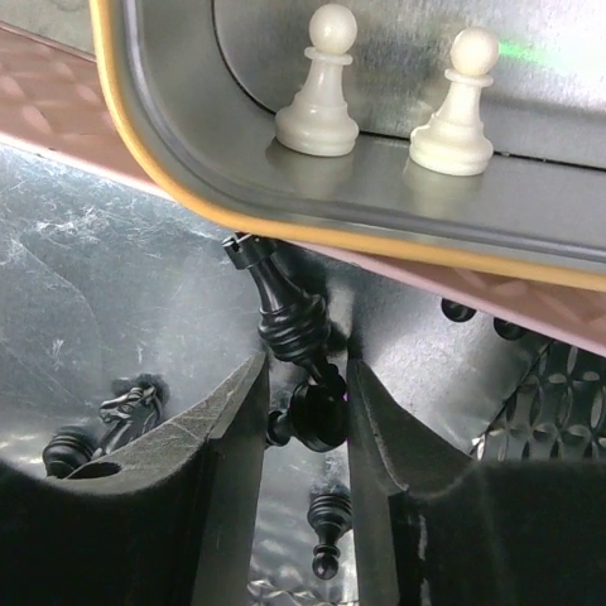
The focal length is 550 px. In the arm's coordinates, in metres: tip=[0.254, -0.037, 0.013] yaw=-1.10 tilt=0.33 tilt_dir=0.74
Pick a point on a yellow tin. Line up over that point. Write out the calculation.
Yellow tin: at (159, 164)
Going straight down, the gripper lands at: (304, 369)
Offset right in the picture ≈ -0.010 m
Offset up in the picture ≈ 0.073 m
Picture right, in the arm's axes = (cos(yaw), sin(yaw)) = (cos(-1.10), sin(-1.10)) = (0.454, -0.891)
Picture up, in the arm's axes = (-sin(yaw), cos(yaw)) = (0.891, 0.454)
Move = offset right × picture right + offset up × picture up = -0.010 × (0.454, -0.891) + 0.073 × (0.891, 0.454) = (0.061, 0.042) m
Goal = tip + move = (0.254, -0.037) + (0.061, 0.042) = (0.315, 0.005) m
Distance to move = √(0.061² + 0.042²) = 0.074 m
Lined up to begin with (within 0.02 m)? 0.074 ≥ 0.02, so no
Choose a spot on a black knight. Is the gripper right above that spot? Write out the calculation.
Black knight: at (124, 410)
Going straight down, the gripper lands at: (304, 369)
Offset right in the picture ≈ -0.053 m
Offset up in the picture ≈ -0.018 m
Picture right, in the arm's axes = (cos(yaw), sin(yaw)) = (cos(-1.10), sin(-1.10)) = (0.454, -0.891)
Picture up, in the arm's axes = (-sin(yaw), cos(yaw)) = (0.891, 0.454)
Move = offset right × picture right + offset up × picture up = -0.053 × (0.454, -0.891) + (-0.018) × (0.891, 0.454) = (-0.040, 0.039) m
Goal = tip + move = (0.254, -0.037) + (-0.040, 0.039) = (0.214, 0.002) m
Distance to move = √((-0.040)² + 0.039²) = 0.056 m
Lined up (within 0.02 m)? 0.056 ≥ 0.02, so no
